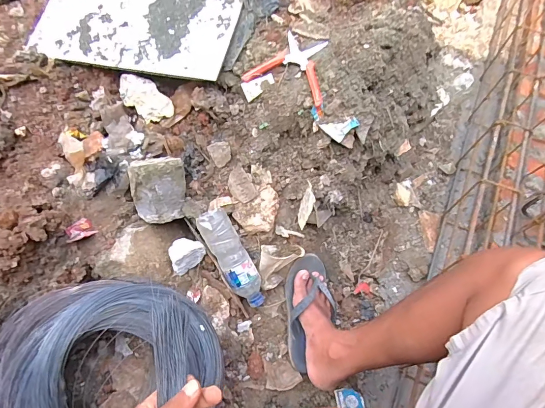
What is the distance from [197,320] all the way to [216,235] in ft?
0.533

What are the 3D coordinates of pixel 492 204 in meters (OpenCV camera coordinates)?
(0.534, 0.001, 0.906)

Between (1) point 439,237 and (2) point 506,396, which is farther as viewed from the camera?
(1) point 439,237

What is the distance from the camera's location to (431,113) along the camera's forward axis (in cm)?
101.1

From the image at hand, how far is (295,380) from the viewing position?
29.84 inches

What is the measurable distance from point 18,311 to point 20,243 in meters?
0.121

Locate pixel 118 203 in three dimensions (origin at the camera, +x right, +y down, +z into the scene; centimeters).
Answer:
(-32.6, -0.1, 74.5)

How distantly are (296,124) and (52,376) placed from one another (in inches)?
24.22

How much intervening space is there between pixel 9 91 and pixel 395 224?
0.968 m

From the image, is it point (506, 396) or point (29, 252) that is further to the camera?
point (29, 252)

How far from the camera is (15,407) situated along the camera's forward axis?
528 millimetres

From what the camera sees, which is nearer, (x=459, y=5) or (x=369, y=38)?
(x=369, y=38)

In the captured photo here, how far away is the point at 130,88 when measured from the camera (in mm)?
776

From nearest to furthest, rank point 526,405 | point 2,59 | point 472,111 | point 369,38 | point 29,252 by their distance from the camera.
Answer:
point 526,405 → point 29,252 → point 369,38 → point 2,59 → point 472,111

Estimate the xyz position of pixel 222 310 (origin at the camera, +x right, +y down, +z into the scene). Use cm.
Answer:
(-10.4, 22.1, 73.5)

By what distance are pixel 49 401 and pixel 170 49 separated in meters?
0.679

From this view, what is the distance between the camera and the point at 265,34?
2.491 feet

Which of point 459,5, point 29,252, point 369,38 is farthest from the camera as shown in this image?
point 459,5

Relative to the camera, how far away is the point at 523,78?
1.047 m

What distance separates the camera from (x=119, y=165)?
745 millimetres

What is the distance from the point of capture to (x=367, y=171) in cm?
93.5

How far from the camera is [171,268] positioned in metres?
0.742

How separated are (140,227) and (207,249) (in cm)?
15.0
